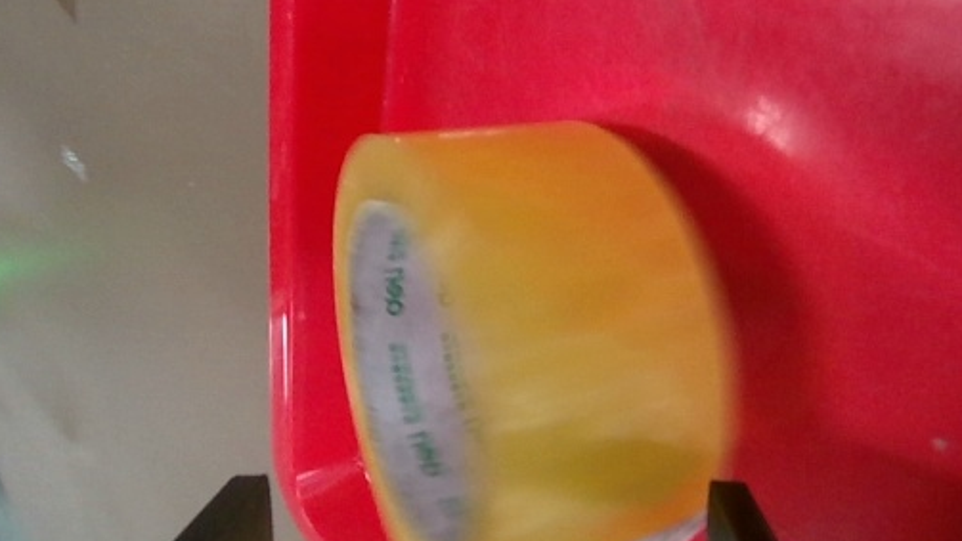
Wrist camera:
<question>Give me the range from the camera to the tape. Measure in cm. Just the number.</question>
<answer>13.0</answer>
<question>Does reaching the red tray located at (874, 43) mean moving the hand left or right?</question>
<answer>right</answer>
<question>Which way is the tape from the fingertips, left or right, and how far in cm? Just the number. Use signs: + is right.</question>
<answer>0.9</answer>
